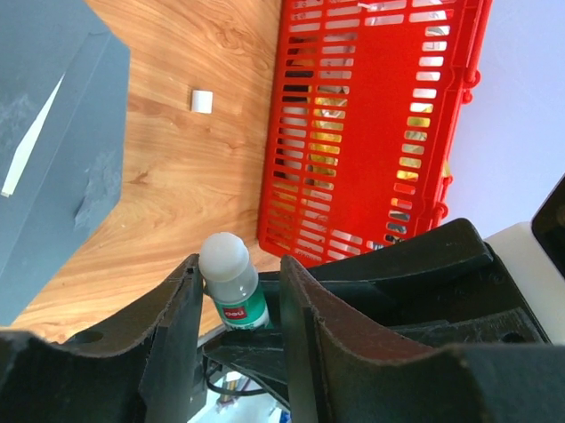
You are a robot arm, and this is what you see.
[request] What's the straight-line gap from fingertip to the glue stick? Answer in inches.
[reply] Estimated at 0.9 inches.
